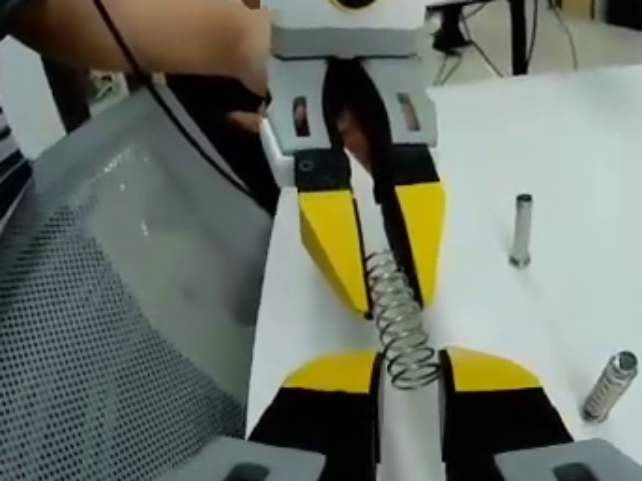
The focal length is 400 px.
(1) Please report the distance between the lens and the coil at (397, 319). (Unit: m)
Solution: Estimated at 0.136m.
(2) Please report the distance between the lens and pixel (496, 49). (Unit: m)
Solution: Estimated at 2.815m.
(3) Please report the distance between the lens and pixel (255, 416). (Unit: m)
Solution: Estimated at 0.230m.
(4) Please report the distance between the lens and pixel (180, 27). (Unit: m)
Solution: Estimated at 0.252m.
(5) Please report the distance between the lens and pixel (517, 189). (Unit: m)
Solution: Estimated at 0.334m.
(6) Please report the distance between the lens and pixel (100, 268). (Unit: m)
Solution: Estimated at 0.234m.
